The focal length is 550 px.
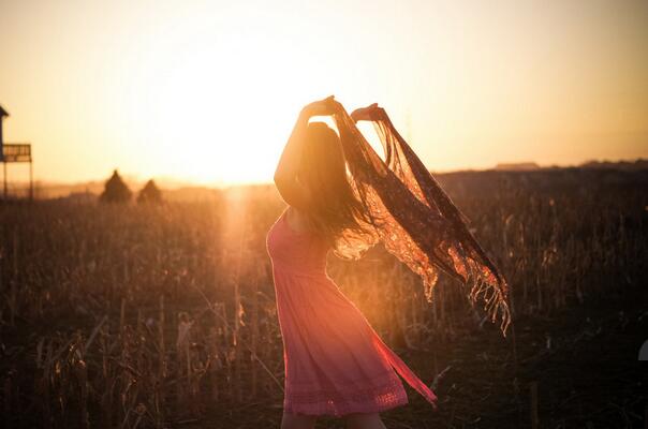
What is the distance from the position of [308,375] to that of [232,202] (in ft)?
58.7

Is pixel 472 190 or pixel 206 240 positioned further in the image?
pixel 472 190

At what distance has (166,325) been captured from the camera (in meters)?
6.20

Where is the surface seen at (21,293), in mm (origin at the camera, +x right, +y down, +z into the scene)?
(-3644, 952, 6621)

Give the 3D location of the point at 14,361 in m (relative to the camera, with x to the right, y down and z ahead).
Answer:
(-2.79, 1.33, 4.94)

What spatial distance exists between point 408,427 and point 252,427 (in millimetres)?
1092

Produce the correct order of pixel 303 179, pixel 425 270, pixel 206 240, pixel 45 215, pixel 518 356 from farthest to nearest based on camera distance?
pixel 45 215 → pixel 206 240 → pixel 518 356 → pixel 425 270 → pixel 303 179

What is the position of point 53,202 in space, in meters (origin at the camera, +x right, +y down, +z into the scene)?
(-11.37, -0.52, 23.03)

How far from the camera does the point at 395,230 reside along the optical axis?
2891 mm

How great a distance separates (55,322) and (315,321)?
16.0ft

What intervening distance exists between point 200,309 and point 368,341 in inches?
180

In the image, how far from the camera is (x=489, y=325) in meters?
5.92

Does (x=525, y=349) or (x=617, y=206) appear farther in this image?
(x=617, y=206)

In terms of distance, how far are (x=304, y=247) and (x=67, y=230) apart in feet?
37.2

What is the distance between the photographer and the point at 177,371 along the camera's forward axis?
14.5ft

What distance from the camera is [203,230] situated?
1330cm

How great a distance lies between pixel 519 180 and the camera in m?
33.1

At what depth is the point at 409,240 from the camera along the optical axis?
2.91m

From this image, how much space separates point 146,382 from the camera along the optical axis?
400 centimetres

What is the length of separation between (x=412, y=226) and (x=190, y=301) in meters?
5.17

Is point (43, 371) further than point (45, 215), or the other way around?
point (45, 215)

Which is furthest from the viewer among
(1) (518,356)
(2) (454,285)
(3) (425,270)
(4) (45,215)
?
(4) (45,215)

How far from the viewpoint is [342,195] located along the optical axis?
2521mm
